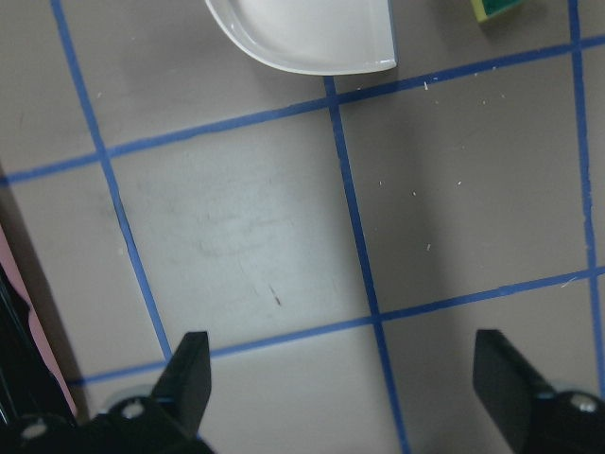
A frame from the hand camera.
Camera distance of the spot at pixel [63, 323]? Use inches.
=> 18.7
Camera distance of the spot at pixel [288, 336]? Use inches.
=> 18.6
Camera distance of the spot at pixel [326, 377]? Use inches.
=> 19.1
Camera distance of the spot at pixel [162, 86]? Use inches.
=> 16.6
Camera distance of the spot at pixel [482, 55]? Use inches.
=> 15.8
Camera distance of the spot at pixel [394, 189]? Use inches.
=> 17.2
